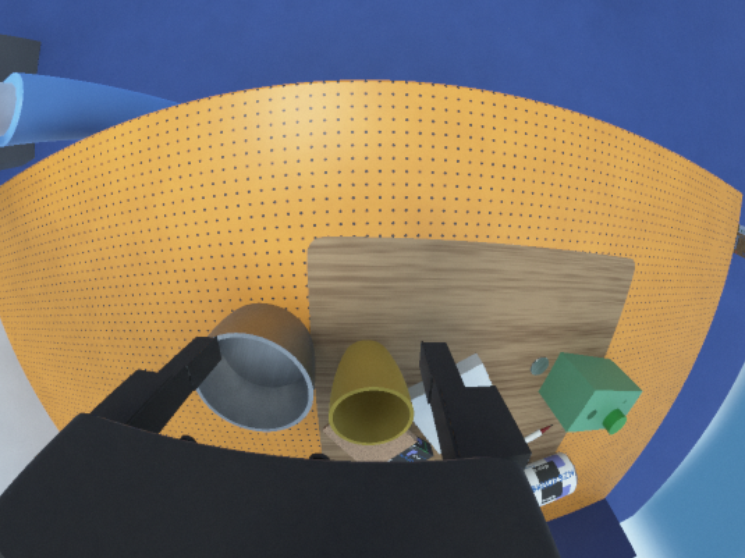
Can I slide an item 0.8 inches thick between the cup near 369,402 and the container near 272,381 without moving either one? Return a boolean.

False

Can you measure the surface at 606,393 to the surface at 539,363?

3.4 inches

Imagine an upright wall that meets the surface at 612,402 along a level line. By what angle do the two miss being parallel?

89°

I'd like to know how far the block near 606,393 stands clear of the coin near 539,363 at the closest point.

0.4 inches

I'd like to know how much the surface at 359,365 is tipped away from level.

85°

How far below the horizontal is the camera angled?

69°

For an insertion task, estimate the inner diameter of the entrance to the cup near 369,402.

2.3 inches

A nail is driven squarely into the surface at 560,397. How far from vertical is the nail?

90°

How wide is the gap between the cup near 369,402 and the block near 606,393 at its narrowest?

7.4 inches

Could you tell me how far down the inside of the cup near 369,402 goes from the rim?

2.7 inches

